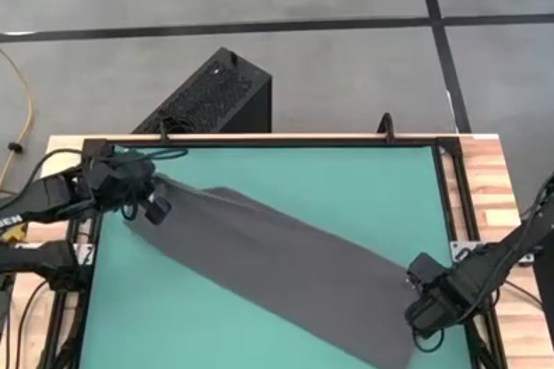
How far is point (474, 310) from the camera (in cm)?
70.1
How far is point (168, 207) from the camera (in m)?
0.87
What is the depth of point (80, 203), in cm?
74.1
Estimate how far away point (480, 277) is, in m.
0.69
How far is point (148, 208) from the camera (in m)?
0.88
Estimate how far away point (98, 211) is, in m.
0.79
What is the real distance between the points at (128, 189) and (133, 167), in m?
0.08
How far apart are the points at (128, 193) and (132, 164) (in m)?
0.09
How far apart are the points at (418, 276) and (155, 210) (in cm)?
52.5
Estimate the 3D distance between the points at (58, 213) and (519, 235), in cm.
73.5
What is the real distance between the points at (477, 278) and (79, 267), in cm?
75.9
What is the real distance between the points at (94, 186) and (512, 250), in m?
0.69
